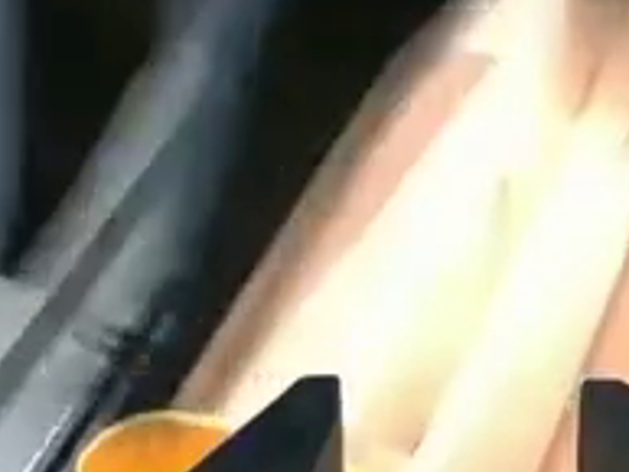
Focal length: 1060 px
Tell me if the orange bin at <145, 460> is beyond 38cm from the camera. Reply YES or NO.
NO

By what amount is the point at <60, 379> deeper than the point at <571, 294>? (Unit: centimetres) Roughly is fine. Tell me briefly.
From the camera, the point at <60, 379> is more distant than the point at <571, 294> by 130cm.

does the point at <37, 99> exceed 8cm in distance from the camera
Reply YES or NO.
YES

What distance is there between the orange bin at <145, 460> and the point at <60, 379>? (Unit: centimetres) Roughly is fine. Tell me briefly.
The orange bin at <145, 460> and the point at <60, 379> sit about 138cm from each other.

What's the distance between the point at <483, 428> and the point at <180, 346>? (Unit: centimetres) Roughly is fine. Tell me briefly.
The estimated distance from the point at <180, 346> to the point at <483, 428> is 12cm.

